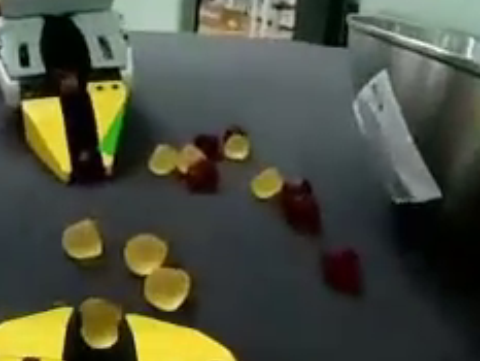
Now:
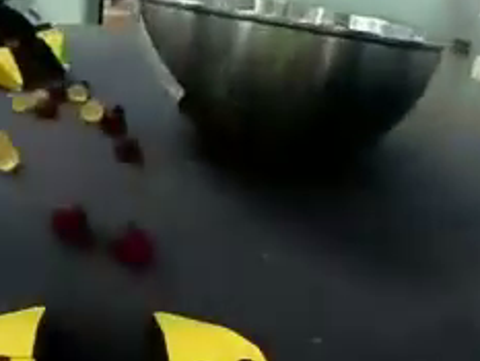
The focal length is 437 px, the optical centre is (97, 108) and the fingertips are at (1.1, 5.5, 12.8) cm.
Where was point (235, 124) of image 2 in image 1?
[464, 213]
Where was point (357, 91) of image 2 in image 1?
out of view
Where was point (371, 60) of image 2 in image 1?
out of view
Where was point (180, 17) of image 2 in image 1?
[429, 68]
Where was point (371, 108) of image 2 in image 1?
out of view
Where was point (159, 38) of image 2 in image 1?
[401, 88]
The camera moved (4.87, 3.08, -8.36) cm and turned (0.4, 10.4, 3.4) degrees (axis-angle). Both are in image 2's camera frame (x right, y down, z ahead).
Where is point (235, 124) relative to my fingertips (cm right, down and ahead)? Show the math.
In image 1: (464, 213)
Lens distortion: too large to triangulate
Depth ≈ 22.1 cm
Right of the camera ≈ 7.2 cm
Down from the camera ≈ 0.9 cm
From the fingertips = (right, down, depth) - fingertips = (7.2, 0.9, 22.1) - (1.1, 5.5, 12.8) = (6.1, -4.6, 9.3) cm
Between the fingers? no
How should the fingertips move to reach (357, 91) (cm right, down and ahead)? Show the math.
In image 1: out of view, so can't triangulate
Depth ≈ 17.6 cm
Right of the camera ≈ 12.0 cm
Down from the camera ≈ -0.8 cm
From the fingertips = (right, down, depth) - fingertips = (12.0, -0.8, 17.6) - (1.1, 5.5, 12.8) = (10.9, -6.3, 4.8) cm
Between the fingers? no
